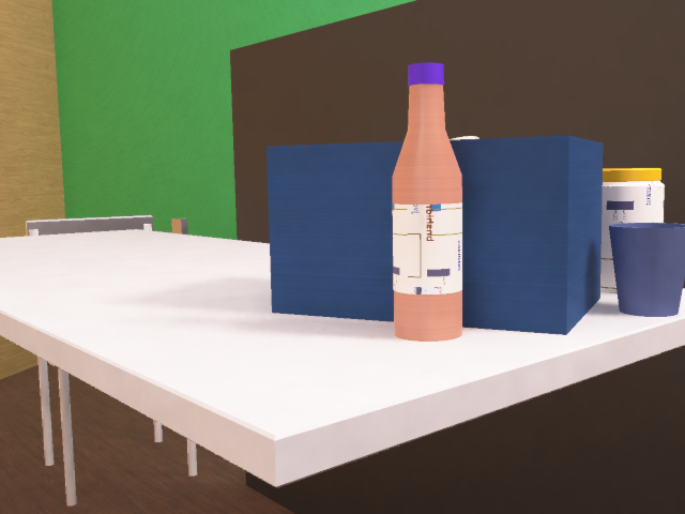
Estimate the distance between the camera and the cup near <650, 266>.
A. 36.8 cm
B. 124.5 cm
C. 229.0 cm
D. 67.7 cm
D.
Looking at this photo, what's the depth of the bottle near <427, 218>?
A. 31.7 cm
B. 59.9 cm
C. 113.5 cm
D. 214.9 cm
B.
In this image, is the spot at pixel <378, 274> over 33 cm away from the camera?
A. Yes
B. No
A.
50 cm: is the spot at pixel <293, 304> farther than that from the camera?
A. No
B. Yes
B.
